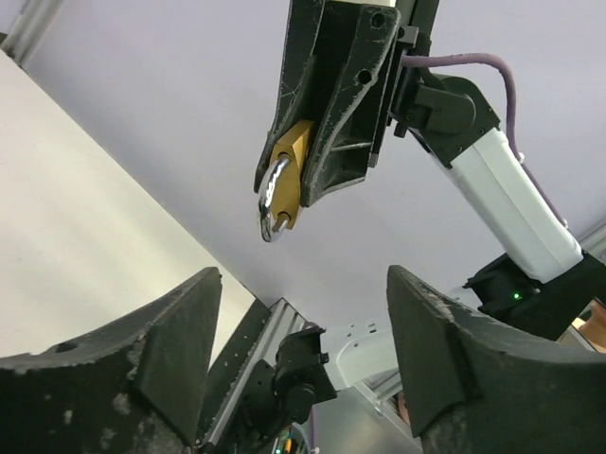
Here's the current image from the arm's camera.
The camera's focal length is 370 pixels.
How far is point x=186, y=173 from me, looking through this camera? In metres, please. roughly 0.75 metres
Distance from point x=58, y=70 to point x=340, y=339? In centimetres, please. roughly 77 centimetres
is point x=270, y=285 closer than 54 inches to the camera yes
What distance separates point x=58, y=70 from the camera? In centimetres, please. roughly 74 centimetres
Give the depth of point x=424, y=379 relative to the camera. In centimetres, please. roughly 10 centimetres
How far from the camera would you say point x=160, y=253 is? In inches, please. roughly 24 inches
